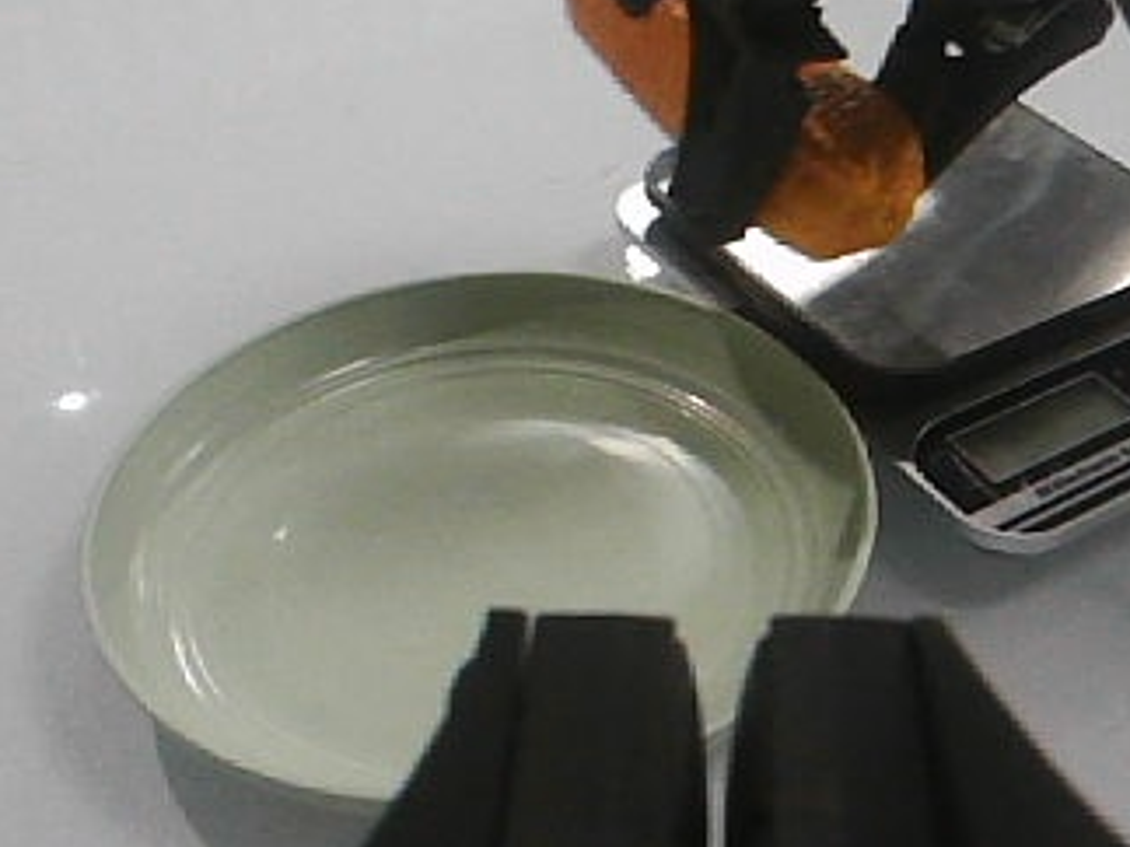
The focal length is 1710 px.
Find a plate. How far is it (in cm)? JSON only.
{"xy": [425, 456], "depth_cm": 47.9}
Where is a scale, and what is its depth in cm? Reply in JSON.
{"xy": [1047, 351], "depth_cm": 49.1}
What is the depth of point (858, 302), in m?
0.489
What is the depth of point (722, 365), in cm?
49.2
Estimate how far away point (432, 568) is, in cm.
44.4
